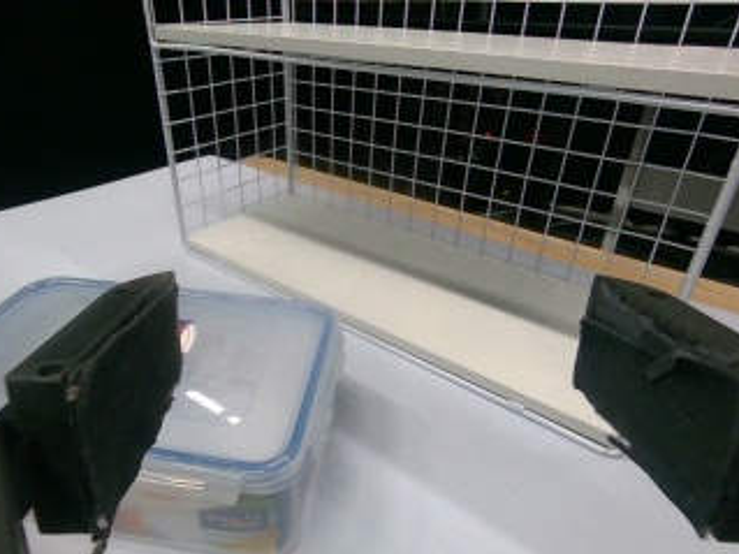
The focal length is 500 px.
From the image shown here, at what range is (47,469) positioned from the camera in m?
0.06

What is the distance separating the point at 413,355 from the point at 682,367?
0.939ft

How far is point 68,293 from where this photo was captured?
0.29m

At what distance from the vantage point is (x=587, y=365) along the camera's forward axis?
0.09m

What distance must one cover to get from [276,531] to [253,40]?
0.30 meters

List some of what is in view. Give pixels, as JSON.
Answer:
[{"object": "container", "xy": [186, 372]}]

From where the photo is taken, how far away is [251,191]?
62.8 cm

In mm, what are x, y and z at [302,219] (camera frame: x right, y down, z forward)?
(-72, -61, 525)

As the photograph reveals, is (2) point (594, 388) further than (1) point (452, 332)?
No

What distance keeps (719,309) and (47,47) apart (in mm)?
934

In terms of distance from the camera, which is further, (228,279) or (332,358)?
(228,279)

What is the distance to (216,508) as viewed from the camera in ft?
0.63

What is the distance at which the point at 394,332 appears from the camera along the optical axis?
1.188 ft

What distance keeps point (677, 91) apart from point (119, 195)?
577mm

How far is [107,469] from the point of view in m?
0.07

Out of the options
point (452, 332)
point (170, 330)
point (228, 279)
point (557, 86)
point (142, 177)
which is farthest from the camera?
point (142, 177)

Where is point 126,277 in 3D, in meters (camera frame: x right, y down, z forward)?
(-0.217, 0.000, 0.431)

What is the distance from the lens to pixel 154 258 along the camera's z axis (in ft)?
1.52
